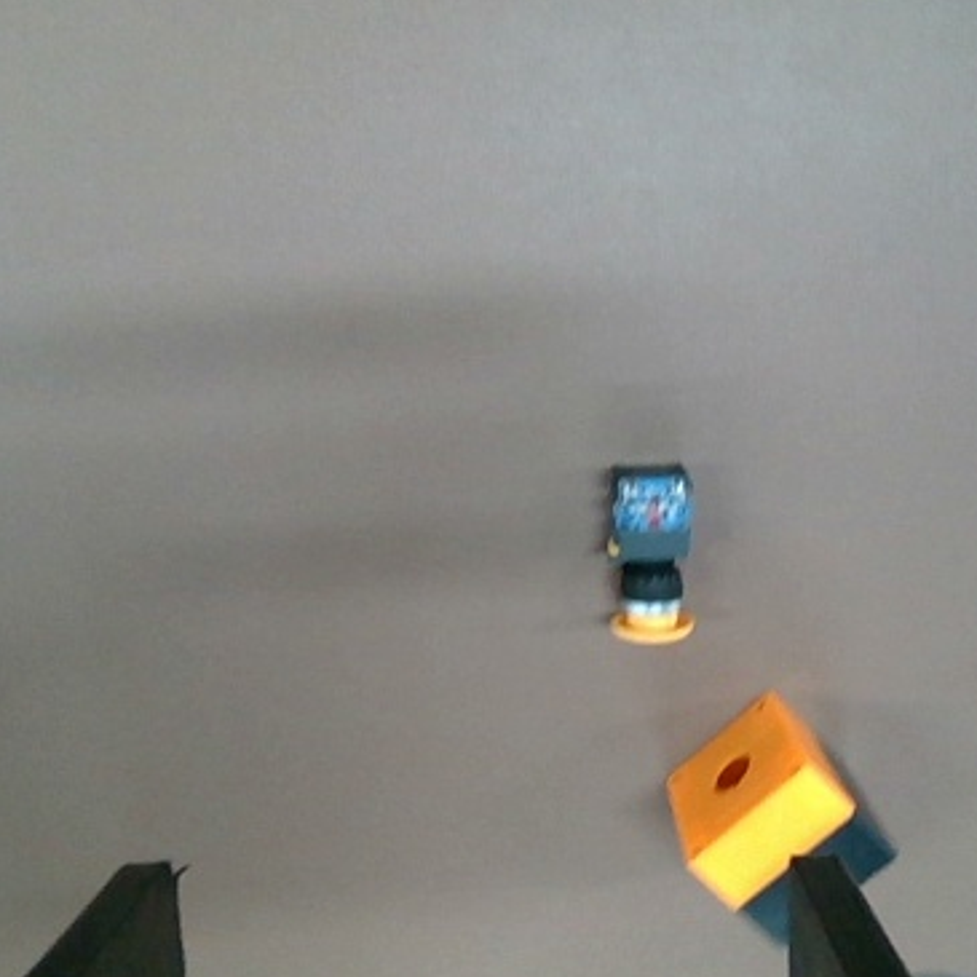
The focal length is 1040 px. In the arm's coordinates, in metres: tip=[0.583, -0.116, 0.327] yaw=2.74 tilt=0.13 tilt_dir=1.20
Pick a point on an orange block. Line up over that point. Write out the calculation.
Orange block: pixel (756, 796)
Where the gripper would land: (518, 453)
Gap right in the image ≈ 0.102 m
Gap up in the image ≈ -0.143 m
Image right, in the arm's axes = (cos(yaw), sin(yaw)) = (cos(2.74), sin(2.74)) = (-0.920, 0.391)
Image up, in the arm's axes = (-sin(yaw), cos(yaw)) = (-0.391, -0.920)
Move = gap right × image right + gap up × image up = 0.102 × (-0.920, 0.391) + (-0.143) × (-0.391, -0.920) = (-0.038, 0.171) m
New position = tip + move = (0.583, -0.116) + (-0.038, 0.171) = (0.545, 0.055) m
Length of the move = √((-0.038)² + 0.171²) = 0.175 m
Lined up to begin with (within 0.02 m)? 0.175 ≥ 0.02, so no
